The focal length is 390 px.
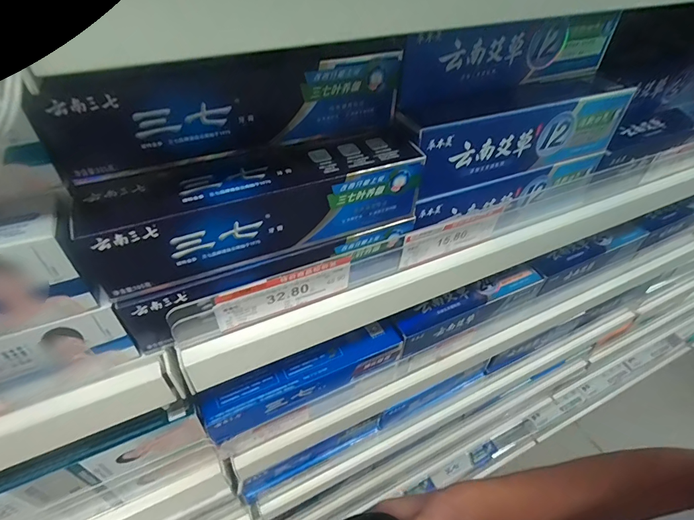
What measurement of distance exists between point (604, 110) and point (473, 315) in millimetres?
264

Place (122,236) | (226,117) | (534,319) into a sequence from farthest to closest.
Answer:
1. (534,319)
2. (226,117)
3. (122,236)

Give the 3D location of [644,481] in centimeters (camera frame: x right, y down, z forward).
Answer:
(29.9, 22.3, 39.1)

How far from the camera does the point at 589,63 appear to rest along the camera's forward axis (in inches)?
13.79

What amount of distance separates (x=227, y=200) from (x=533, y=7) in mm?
233

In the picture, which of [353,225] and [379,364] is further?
[379,364]

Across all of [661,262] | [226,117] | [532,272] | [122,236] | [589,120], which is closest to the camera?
[122,236]

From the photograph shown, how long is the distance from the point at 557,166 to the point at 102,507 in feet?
1.791

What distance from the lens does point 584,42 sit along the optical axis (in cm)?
34.0

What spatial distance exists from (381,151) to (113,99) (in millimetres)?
158

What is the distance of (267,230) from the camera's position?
0.244 meters

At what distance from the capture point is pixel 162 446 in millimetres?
365

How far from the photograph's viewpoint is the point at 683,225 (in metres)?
0.669

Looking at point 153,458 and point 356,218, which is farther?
point 153,458

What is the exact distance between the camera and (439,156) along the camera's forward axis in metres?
0.286

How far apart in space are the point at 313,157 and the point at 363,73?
0.062m

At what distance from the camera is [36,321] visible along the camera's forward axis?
0.695 feet

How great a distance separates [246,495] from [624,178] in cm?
64.2

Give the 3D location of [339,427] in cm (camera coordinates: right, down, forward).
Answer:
(-1.0, 22.3, 51.9)

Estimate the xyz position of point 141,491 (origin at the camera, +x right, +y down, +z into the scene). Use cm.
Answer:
(-21.1, 23.8, 39.8)

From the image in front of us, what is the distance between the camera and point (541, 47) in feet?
1.027

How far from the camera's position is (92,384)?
252mm

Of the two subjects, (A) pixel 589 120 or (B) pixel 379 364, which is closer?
(A) pixel 589 120
